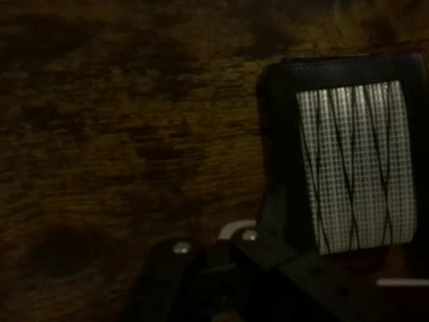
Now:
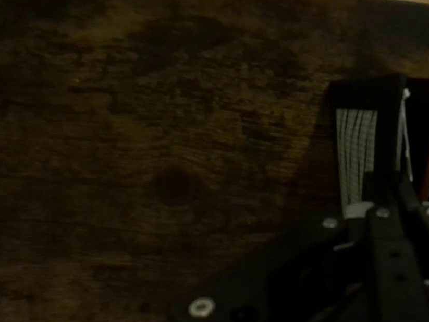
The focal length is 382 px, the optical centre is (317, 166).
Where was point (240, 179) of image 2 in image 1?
[153, 213]
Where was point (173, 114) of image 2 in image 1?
[30, 157]
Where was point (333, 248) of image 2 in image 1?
moved
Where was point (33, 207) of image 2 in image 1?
out of view
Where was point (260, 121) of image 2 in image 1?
[158, 136]
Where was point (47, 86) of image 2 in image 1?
out of view
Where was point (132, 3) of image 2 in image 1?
out of view
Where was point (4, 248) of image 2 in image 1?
out of view
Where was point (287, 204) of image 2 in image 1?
[221, 222]
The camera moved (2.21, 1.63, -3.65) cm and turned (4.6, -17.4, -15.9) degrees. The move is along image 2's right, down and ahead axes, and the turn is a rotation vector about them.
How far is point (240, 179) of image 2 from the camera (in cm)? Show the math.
Same point in image 1: (153, 213)
Lens distortion: small
With the camera's turn undone = (153, 213) rotated by (-4.6, 17.4, 15.9) degrees = (266, 211)
Disparity in y = 211 − 179 = 32 px
Pixels from centre = 211 − 166 = 45 px
Depth = (focal length × move down − pixels from centre × move ahead) / disparity = (382 × 1.63 − 45 × (-3.65)) / 32 = (622.66 − (-164.25)) / 32 = 786.91 / 32 = 24.6 cm
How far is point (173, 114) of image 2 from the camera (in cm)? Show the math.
Same point in image 1: (30, 157)
Lens distortion: small
With the camera's turn undone = (30, 157) rotated by (-4.6, 17.4, 15.9) degrees = (188, 135)
Disparity in y = 135 − 114 = 21 px
Pixels from centre = 135 − 166 = -31 px
Depth = (focal length × move down − pixels from centre × move ahead) / disparity = (382 × 1.63 − (-31) × (-3.65)) / 21 = (622.66 − 113.15) / 21 = 509.51 / 21 = 24.3 cm
